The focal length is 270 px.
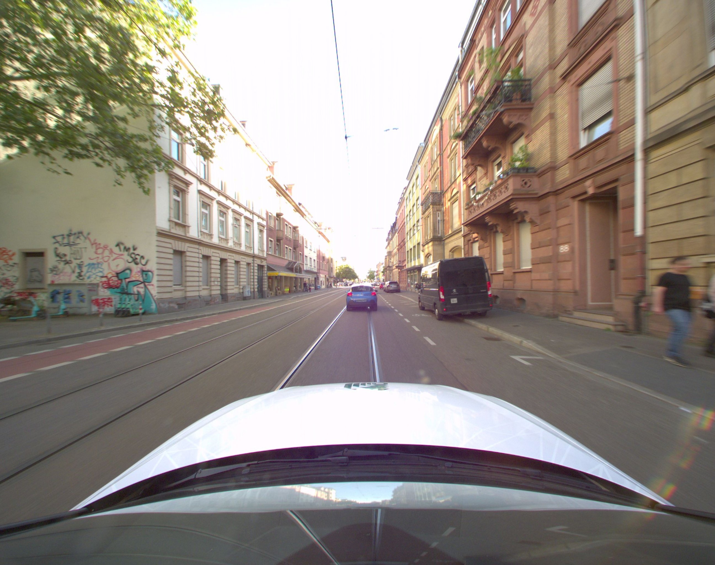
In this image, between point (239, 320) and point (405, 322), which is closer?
point (405, 322)

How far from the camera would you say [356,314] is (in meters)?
12.6

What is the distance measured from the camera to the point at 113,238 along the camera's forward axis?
1400 centimetres

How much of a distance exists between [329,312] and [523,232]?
9.68 metres

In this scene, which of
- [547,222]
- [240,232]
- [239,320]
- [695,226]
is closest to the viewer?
[695,226]

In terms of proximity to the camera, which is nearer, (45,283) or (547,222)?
(547,222)

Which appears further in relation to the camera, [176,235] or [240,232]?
[240,232]

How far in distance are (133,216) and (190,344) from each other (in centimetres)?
1147

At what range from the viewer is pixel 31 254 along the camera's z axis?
14165mm

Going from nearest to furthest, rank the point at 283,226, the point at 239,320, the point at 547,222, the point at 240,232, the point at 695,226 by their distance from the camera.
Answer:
1. the point at 695,226
2. the point at 547,222
3. the point at 239,320
4. the point at 240,232
5. the point at 283,226

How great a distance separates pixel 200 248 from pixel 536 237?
755 inches

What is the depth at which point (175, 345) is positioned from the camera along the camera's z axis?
6.87 m

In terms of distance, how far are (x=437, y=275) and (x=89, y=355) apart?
34.2 ft

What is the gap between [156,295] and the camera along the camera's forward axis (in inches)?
552

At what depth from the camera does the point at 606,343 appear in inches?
233

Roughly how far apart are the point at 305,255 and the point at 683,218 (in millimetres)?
47123

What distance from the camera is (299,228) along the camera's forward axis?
149ft

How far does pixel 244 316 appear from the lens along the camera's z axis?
12960 mm

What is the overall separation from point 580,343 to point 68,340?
48.3 feet

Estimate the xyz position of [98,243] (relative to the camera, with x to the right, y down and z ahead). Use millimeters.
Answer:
(-13779, -1919, 13961)

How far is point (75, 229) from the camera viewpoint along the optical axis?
1401cm

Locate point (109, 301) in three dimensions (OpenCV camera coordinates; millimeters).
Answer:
(-12835, 1006, 13582)

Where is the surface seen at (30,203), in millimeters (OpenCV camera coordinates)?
(-17405, -4019, 14024)
